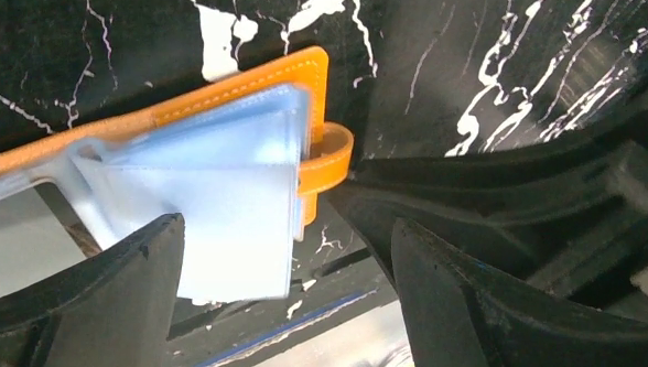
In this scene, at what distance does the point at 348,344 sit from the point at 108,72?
47.7cm

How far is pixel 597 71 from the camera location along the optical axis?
297 millimetres

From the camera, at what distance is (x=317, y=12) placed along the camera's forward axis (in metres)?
0.142

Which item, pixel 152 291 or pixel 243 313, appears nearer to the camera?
pixel 152 291

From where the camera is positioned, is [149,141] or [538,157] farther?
[538,157]

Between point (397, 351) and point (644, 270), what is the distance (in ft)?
2.309

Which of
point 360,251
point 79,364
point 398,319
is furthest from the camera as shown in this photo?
point 398,319

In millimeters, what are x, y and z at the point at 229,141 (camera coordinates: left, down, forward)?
(28, -13, 141)

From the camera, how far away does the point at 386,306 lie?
489 mm

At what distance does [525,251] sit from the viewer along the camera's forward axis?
0.145 m

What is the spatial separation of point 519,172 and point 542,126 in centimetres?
16.4

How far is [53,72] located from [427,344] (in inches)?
4.38

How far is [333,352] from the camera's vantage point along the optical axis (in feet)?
1.730

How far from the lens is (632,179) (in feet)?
0.394

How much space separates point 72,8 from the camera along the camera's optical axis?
10.1 centimetres

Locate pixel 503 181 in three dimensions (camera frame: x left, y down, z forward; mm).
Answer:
(-65, -1, 179)

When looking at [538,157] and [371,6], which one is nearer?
[371,6]

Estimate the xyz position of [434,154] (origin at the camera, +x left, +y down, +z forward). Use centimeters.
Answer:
(-6.0, -1.6, 26.5)

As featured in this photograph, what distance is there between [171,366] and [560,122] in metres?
0.312

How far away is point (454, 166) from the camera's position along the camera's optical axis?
0.194m

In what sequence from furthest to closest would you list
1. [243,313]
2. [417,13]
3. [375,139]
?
[243,313], [375,139], [417,13]

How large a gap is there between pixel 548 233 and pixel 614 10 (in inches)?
6.63

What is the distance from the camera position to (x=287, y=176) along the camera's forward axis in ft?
0.510
